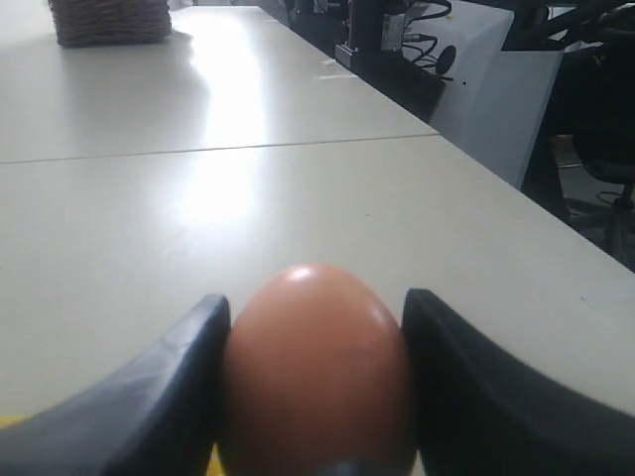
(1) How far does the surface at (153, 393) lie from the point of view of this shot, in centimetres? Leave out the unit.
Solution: 7.8
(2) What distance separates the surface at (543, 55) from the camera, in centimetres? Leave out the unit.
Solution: 110.1
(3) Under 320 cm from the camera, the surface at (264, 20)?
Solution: yes
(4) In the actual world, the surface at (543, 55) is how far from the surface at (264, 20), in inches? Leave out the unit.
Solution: 27.6
